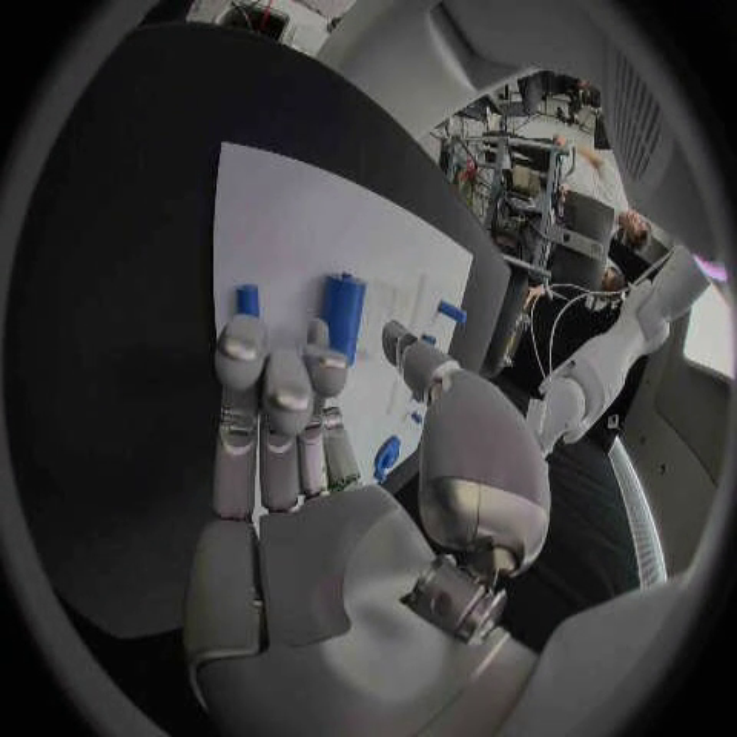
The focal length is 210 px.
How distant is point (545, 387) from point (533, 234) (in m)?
1.501

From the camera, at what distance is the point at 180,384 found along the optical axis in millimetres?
112

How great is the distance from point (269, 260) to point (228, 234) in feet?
0.104

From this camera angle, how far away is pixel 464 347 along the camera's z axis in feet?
1.520

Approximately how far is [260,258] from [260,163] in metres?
0.051

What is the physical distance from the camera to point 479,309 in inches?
17.90

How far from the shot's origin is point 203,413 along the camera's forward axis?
13.0cm

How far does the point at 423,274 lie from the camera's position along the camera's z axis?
9.42 inches

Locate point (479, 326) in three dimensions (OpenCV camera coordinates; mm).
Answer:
(314, -89, 499)

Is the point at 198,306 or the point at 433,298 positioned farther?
the point at 433,298

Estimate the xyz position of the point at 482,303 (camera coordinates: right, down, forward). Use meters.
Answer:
(0.300, -0.129, 0.456)

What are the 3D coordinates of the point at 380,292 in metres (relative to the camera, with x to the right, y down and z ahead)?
(0.017, -0.061, 0.204)

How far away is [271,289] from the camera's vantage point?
0.133 metres

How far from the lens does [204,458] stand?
0.142 m

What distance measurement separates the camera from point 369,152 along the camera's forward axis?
13.8 centimetres

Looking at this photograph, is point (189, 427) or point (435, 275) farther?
point (435, 275)

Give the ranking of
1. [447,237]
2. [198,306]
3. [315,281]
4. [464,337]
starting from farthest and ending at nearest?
[464,337]
[447,237]
[315,281]
[198,306]

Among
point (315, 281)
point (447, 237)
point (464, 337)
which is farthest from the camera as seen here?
point (464, 337)

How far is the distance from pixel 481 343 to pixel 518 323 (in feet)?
3.440

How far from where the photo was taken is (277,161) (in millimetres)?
100

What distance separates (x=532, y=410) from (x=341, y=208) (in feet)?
1.228

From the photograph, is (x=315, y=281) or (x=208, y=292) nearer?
(x=208, y=292)

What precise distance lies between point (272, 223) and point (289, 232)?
0.013 m
